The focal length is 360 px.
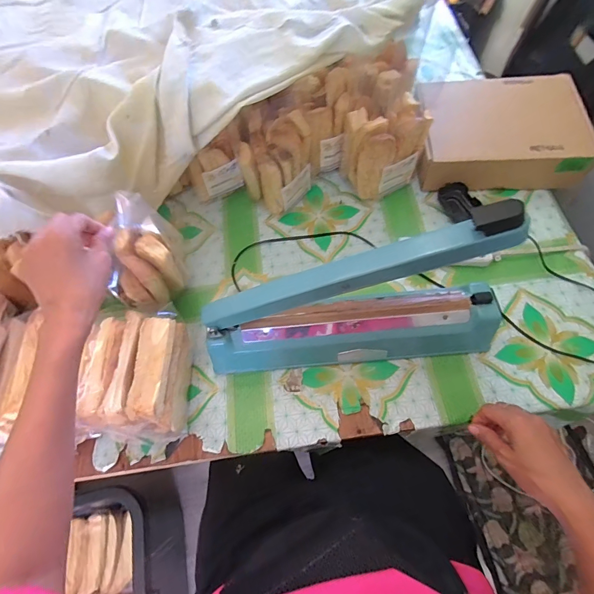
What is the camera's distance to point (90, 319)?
0.35 metres

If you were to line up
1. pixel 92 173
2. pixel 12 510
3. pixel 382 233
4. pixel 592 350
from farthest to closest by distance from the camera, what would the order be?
1. pixel 382 233
2. pixel 592 350
3. pixel 92 173
4. pixel 12 510

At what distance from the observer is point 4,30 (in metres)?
0.54

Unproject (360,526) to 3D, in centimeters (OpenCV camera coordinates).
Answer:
(6.8, 24.9, 39.4)

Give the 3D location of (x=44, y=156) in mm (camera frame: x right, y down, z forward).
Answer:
(-311, -173, 448)

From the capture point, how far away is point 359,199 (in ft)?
2.20

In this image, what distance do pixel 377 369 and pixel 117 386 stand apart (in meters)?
0.34

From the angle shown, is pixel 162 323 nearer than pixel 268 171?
Yes

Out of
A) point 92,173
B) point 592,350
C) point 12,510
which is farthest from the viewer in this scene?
point 592,350

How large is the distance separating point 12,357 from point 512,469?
0.59 metres

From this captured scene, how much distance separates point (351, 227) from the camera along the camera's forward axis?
64.4 centimetres

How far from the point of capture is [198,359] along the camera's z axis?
553mm

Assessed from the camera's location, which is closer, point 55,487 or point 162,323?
point 55,487

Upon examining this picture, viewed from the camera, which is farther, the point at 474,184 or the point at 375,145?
the point at 474,184

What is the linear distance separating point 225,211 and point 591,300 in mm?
608

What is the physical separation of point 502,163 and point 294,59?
1.209 feet

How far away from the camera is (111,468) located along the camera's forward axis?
0.49 metres

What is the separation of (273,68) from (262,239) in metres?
0.27

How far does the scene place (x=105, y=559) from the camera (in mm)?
774

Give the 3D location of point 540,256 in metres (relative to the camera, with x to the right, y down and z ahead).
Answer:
(0.368, -0.061, 0.550)

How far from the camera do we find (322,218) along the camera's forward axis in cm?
65.7

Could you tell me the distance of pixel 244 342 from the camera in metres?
0.49

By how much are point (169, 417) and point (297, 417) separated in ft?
0.55
